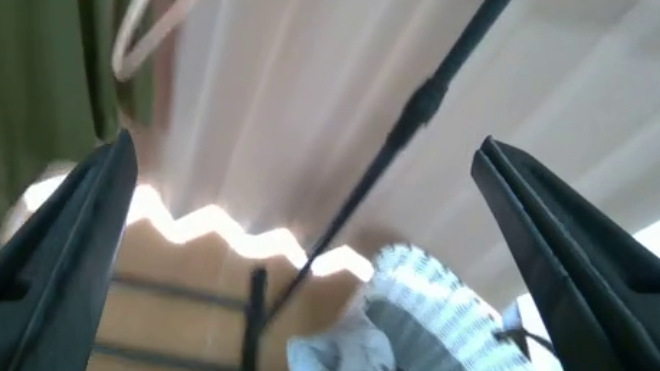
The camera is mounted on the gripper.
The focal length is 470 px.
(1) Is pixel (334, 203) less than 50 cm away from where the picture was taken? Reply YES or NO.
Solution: NO
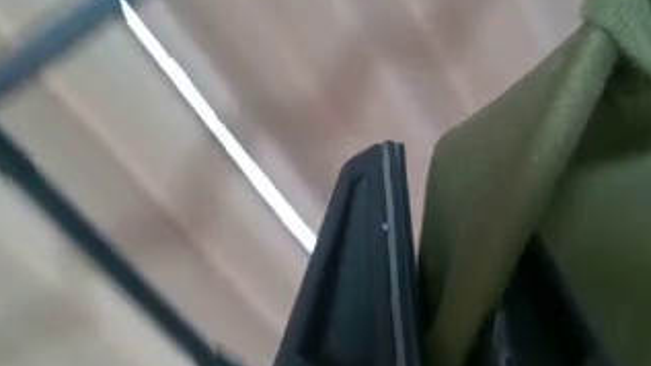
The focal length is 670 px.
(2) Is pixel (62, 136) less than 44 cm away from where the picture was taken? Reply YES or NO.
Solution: NO
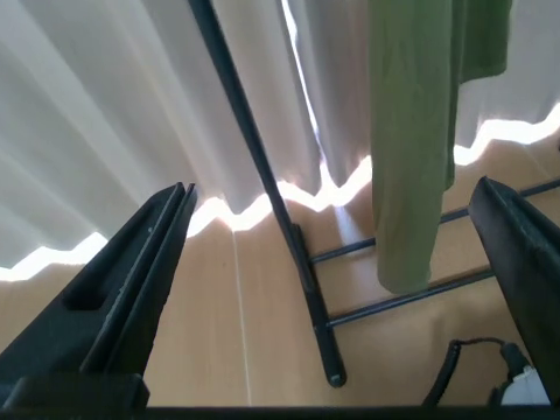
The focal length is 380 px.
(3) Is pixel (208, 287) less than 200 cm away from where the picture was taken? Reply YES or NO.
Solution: YES
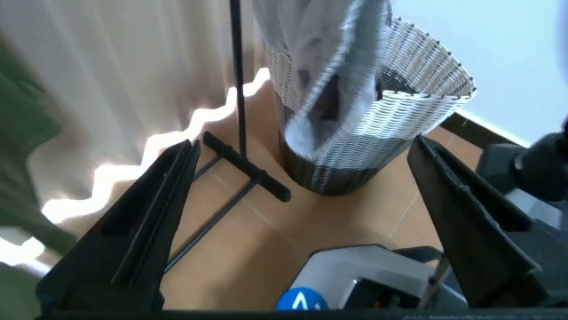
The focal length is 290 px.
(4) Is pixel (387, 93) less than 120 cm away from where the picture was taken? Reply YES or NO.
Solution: YES
